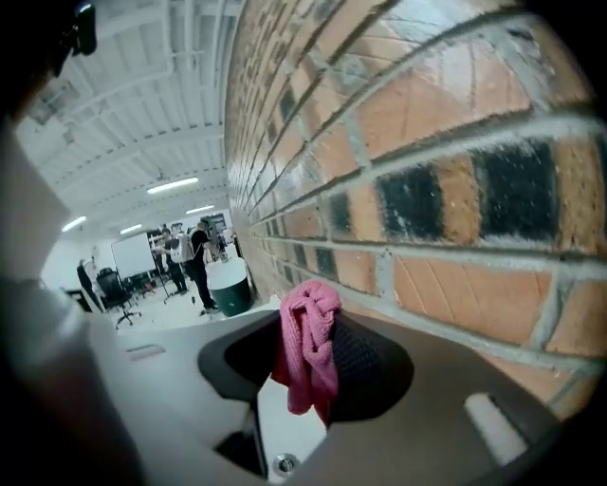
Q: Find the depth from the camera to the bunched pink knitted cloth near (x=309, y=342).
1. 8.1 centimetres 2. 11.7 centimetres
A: 1
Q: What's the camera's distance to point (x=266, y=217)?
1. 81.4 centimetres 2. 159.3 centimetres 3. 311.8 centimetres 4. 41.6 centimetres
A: 4
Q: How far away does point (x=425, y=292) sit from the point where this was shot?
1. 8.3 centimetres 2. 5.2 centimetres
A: 1
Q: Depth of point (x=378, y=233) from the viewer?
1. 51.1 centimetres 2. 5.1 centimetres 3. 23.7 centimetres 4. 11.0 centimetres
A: 4
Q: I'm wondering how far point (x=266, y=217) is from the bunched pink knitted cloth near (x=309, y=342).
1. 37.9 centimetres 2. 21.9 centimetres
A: 1
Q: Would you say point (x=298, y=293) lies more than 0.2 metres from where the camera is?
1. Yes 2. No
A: 2
